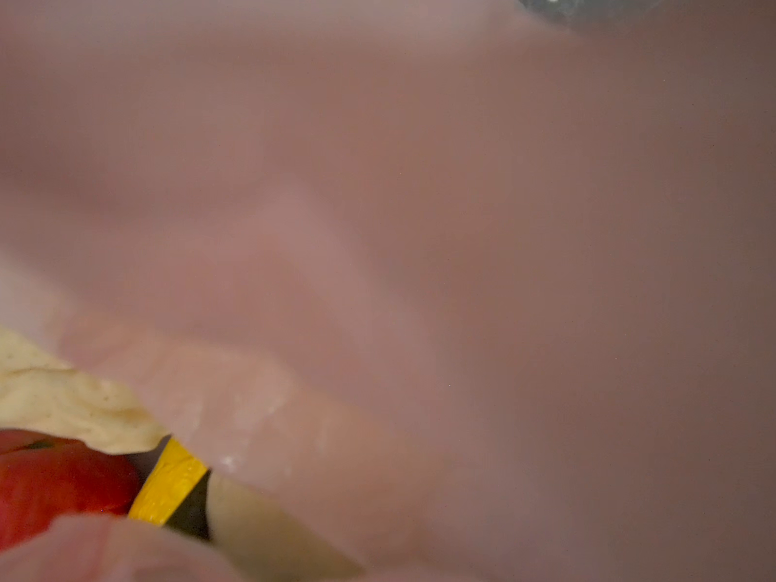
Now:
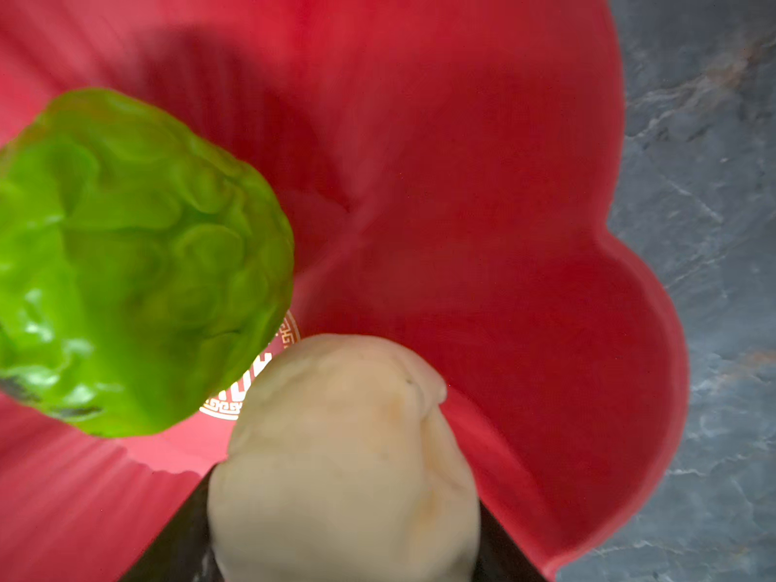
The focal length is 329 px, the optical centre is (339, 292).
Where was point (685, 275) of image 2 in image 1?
out of view
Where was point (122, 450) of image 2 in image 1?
out of view
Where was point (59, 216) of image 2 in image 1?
moved
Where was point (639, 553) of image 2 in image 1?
out of view
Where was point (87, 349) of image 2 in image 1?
moved
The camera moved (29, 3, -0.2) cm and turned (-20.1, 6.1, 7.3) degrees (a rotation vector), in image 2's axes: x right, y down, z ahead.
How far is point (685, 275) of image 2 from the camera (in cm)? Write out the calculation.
Match in image 1: out of view, so can't triangulate
Estimated depth ≈ 11.9 cm
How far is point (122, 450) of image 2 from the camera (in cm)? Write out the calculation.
Match in image 1: out of view, so can't triangulate
Estimated depth ≈ 14.7 cm
